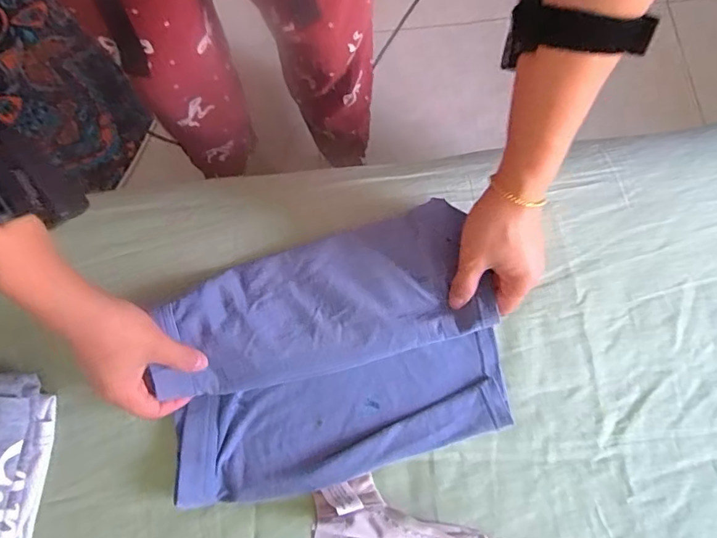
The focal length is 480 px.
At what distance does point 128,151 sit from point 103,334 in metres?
0.77

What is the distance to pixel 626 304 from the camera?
0.42m

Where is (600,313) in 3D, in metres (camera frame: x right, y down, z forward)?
(0.210, 0.038, 0.421)

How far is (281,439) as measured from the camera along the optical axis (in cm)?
39.9

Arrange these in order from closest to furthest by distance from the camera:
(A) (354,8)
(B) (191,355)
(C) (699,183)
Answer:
(B) (191,355)
(C) (699,183)
(A) (354,8)

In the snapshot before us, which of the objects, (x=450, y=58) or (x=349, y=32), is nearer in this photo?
(x=349, y=32)

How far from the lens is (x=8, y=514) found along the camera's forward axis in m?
0.37

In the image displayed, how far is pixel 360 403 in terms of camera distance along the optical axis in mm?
404

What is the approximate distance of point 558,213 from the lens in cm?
45.1

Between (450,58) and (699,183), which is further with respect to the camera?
(450,58)

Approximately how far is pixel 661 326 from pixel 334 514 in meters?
0.31

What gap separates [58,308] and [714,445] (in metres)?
0.51

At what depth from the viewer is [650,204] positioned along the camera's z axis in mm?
442

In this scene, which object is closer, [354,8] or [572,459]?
[572,459]

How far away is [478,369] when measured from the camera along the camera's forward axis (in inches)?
16.20

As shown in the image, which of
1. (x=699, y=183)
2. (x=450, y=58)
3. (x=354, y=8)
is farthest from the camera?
(x=450, y=58)

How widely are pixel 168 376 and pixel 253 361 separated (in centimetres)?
6.7

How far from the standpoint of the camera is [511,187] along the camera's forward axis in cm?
33.8

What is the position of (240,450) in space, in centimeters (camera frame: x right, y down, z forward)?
(-9.8, 15.0, 40.0)

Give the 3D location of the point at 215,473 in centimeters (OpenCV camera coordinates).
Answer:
(-11.5, 16.5, 38.9)

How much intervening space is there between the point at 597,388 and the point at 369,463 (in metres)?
0.20

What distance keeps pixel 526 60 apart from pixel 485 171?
0.532 ft

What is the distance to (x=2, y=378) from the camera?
384mm
